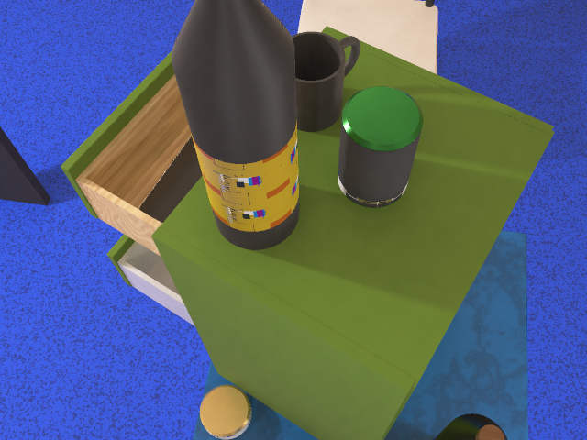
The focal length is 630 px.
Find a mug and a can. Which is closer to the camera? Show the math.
Mug: pixel (316, 65), depth ~ 70.0 cm
Can: pixel (226, 412), depth ~ 103.8 cm
Depths: 70.0 < 103.8
Answer: mug
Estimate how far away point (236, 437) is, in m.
1.052
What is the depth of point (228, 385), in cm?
106.2
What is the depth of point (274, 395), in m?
0.956
